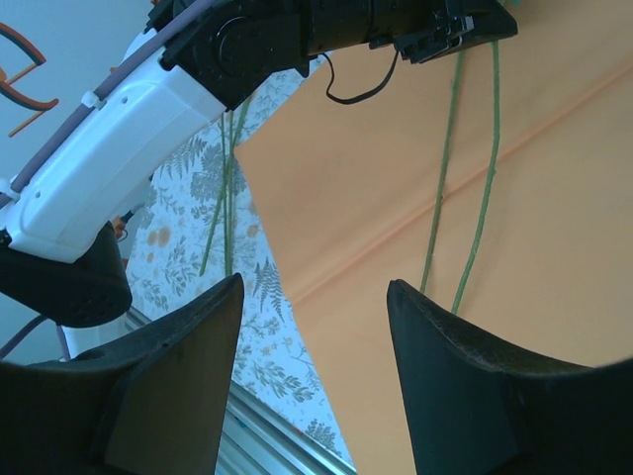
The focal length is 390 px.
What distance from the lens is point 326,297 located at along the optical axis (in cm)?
47.6

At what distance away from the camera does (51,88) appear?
0.68 meters

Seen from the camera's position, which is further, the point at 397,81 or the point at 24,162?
the point at 24,162

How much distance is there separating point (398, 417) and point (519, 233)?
219mm

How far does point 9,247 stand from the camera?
0.27 meters

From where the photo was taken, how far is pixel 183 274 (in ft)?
2.18

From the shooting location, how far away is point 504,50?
39.7 centimetres

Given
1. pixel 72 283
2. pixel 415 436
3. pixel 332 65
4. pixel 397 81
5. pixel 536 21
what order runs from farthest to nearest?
pixel 332 65, pixel 397 81, pixel 536 21, pixel 72 283, pixel 415 436

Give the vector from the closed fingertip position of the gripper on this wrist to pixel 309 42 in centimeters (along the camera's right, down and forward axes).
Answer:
(-0.5, -15.2, 11.5)

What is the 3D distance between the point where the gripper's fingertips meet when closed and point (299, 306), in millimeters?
358

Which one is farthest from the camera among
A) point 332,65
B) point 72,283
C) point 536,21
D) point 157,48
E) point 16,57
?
point 16,57

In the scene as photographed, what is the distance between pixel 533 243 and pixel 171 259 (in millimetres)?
573

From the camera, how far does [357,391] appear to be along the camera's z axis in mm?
429

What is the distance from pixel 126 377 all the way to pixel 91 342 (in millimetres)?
368

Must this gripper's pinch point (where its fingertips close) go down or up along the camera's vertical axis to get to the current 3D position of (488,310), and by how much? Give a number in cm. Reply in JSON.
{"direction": "down", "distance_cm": 5.1}

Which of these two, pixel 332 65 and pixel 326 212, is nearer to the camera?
pixel 326 212

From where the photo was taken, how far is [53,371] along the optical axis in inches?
1.73

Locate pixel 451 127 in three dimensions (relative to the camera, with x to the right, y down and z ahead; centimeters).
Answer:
(14.3, -11.7, 41.7)

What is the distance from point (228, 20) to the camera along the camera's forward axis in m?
0.23

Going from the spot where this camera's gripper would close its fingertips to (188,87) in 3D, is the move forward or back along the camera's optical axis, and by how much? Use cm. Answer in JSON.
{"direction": "forward", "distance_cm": 9.7}

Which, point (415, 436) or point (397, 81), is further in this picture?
point (397, 81)

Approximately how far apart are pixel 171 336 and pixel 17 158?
77.2 centimetres

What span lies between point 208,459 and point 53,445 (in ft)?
0.21

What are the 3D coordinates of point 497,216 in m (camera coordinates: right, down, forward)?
(0.172, -0.019, 0.374)

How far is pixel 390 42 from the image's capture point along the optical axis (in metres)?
0.32

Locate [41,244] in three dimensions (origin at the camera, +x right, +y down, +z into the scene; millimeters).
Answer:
(-200, 6, 277)

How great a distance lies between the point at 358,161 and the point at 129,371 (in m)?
0.44
